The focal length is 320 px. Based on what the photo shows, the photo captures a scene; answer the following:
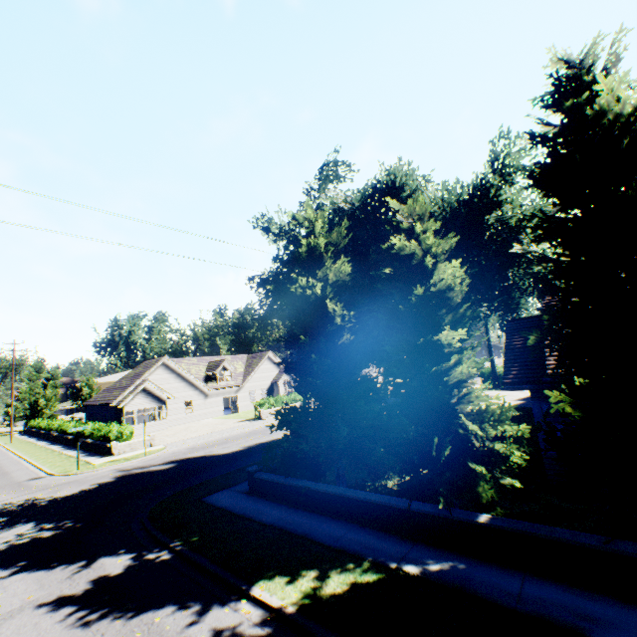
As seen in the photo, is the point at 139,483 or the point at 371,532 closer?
the point at 371,532

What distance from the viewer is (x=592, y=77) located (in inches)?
262

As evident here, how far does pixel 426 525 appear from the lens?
7645 mm

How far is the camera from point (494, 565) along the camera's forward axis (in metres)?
6.42

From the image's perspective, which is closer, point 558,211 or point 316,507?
point 558,211

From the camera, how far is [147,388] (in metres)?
32.8

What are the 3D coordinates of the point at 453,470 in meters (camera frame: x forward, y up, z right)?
(8.02, -3.82, 3.39)

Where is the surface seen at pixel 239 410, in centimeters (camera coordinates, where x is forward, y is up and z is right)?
(4162, -1203, -1034)

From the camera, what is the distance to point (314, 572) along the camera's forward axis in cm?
686

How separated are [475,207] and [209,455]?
19202 millimetres

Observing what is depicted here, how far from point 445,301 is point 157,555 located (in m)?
10.5

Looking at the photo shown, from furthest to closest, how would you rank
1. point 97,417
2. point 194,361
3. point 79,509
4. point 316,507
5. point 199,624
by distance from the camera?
1. point 194,361
2. point 97,417
3. point 79,509
4. point 316,507
5. point 199,624

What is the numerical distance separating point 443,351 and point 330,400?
436 centimetres

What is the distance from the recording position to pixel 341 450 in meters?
10.7

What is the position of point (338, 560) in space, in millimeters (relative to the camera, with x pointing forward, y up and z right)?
(7180, -5463, 460)

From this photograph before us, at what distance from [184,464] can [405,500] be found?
46.6 ft

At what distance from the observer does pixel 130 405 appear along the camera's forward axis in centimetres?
3141

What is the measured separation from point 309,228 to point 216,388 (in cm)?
3251

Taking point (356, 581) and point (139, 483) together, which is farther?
point (139, 483)

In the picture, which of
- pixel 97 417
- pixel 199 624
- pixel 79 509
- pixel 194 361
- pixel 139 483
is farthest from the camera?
pixel 194 361

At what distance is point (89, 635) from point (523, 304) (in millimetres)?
17840

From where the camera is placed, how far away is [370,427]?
11062 mm

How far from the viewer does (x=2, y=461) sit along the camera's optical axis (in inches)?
1022
